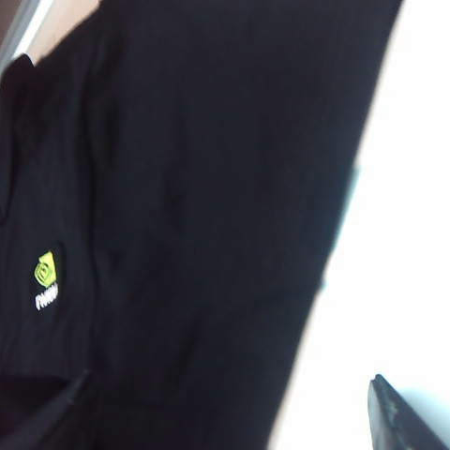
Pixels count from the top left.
Query: How far from the tips of my gripper is the yellow-green logo located at 47,272 in cm? Format: JSON
Result: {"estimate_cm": 22.5}
